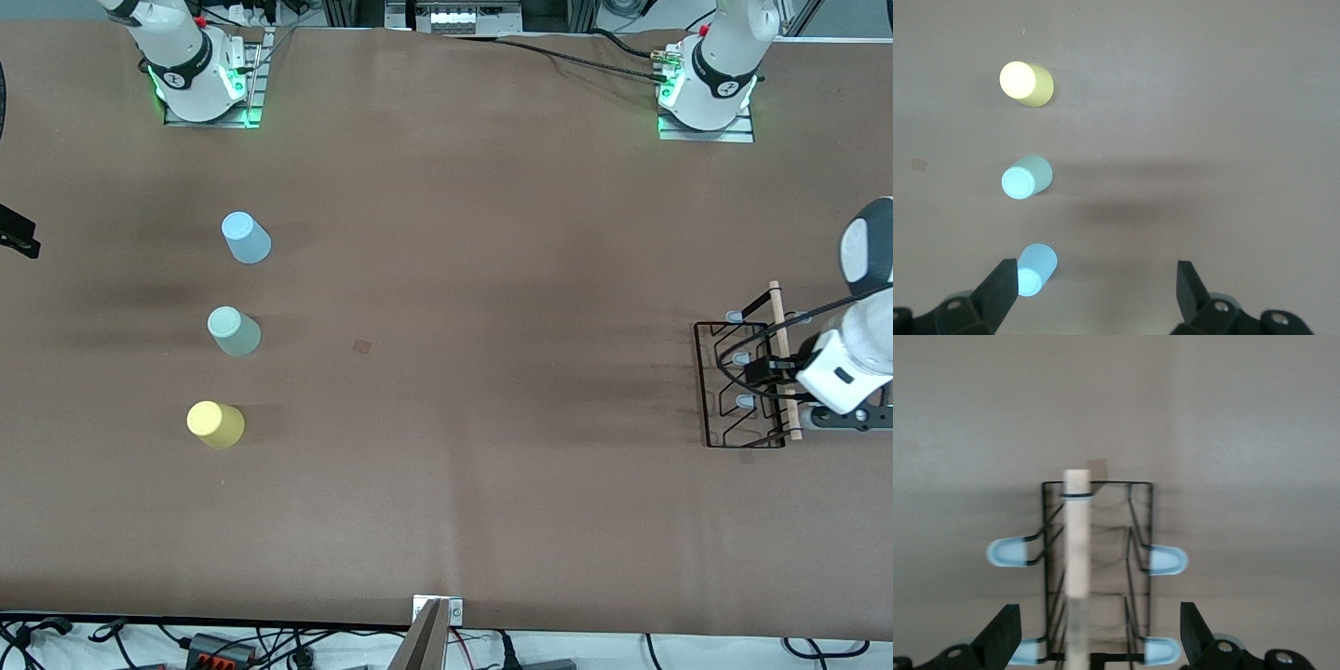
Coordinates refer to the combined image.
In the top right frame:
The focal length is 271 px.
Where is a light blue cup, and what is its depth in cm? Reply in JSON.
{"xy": [1034, 269], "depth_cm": 48.0}
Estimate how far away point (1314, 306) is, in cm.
57.7
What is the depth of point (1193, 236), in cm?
54.9
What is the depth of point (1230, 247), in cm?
55.3
